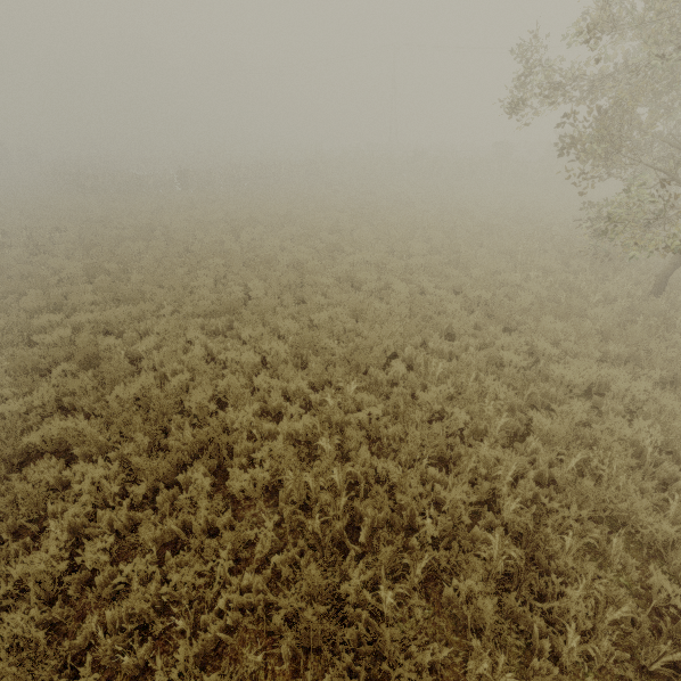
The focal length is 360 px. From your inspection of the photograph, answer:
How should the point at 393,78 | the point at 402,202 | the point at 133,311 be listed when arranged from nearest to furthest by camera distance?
the point at 133,311 < the point at 402,202 < the point at 393,78

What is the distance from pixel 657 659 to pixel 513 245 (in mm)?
12622

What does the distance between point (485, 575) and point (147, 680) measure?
3813mm

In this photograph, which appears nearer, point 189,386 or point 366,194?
point 189,386

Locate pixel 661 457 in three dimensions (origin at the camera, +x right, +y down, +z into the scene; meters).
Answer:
(5.01, 1.82, 5.78)

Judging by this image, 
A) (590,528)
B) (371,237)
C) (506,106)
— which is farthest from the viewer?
(371,237)

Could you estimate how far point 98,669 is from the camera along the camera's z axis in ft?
12.6

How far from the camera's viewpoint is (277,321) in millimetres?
9056

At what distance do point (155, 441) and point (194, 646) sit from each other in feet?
11.0

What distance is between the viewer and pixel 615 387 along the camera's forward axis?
684 cm

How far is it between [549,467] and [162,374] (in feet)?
24.7

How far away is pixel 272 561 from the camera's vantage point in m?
4.45

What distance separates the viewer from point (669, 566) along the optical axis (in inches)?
180

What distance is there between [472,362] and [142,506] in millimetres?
6566

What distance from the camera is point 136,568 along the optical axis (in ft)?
14.1

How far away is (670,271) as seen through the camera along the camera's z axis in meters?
9.65

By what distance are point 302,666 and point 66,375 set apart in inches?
305

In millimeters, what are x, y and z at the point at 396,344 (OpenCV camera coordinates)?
(1320, 85, 8579)

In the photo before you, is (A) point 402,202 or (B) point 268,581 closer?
(B) point 268,581

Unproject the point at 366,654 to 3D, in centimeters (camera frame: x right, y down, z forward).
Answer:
(26, 327, 386)

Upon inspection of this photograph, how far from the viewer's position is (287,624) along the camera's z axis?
13.6 feet
